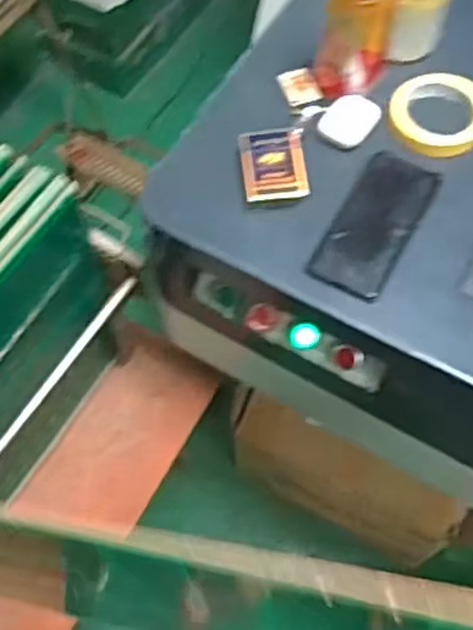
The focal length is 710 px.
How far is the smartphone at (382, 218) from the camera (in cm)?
71.6
